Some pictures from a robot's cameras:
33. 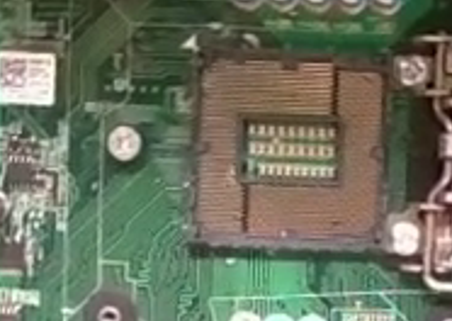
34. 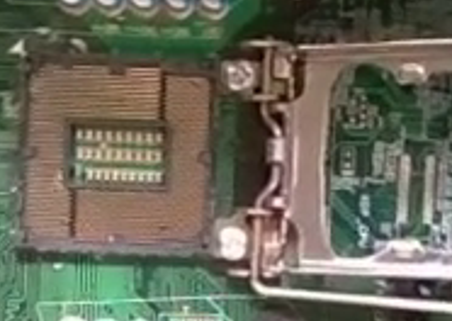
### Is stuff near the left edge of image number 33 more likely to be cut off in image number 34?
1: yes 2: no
1

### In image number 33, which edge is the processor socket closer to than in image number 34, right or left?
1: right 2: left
1

